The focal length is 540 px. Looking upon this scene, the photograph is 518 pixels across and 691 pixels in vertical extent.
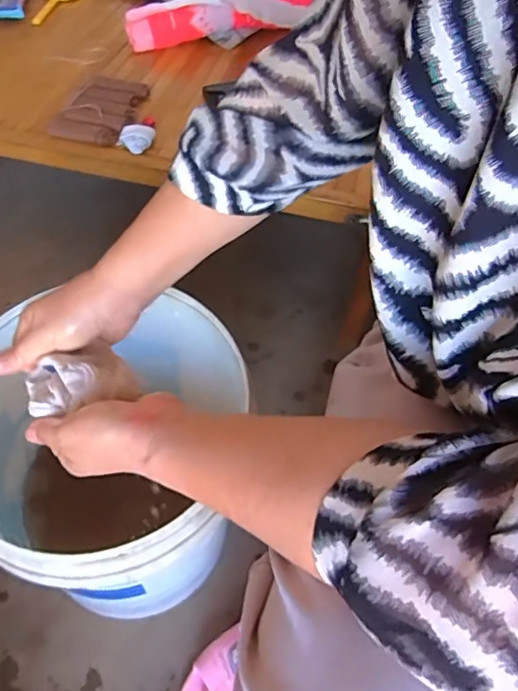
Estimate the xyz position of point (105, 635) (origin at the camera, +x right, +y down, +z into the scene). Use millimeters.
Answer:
(-191, 353, 702)

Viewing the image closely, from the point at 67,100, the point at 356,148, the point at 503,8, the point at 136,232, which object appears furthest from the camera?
the point at 67,100

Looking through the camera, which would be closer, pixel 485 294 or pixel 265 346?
pixel 485 294

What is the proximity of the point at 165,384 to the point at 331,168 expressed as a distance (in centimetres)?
42.4

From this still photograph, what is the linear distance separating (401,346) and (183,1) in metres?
0.891

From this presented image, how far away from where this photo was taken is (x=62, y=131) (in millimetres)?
739

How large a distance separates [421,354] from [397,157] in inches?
4.79

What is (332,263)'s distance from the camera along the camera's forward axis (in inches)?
41.66

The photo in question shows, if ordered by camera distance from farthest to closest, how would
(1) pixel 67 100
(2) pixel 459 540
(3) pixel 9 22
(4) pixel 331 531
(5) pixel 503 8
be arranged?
1. (3) pixel 9 22
2. (1) pixel 67 100
3. (4) pixel 331 531
4. (2) pixel 459 540
5. (5) pixel 503 8

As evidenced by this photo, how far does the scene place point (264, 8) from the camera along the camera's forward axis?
936mm

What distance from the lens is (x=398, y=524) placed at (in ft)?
0.773

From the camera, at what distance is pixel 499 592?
21.4 cm

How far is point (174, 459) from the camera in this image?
0.334m

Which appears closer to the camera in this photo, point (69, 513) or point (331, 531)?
point (331, 531)

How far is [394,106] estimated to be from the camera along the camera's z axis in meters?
0.233

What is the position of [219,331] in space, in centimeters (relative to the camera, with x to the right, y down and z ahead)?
(-4.0, -1.6, 55.1)

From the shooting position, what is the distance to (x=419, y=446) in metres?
0.266

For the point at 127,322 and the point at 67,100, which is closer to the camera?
the point at 127,322

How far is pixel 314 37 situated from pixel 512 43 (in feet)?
0.469

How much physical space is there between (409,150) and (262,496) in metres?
0.185

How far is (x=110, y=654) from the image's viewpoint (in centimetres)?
68.9

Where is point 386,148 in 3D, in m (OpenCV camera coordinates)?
(0.059, -0.092, 0.248)

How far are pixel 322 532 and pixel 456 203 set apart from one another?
0.163 metres
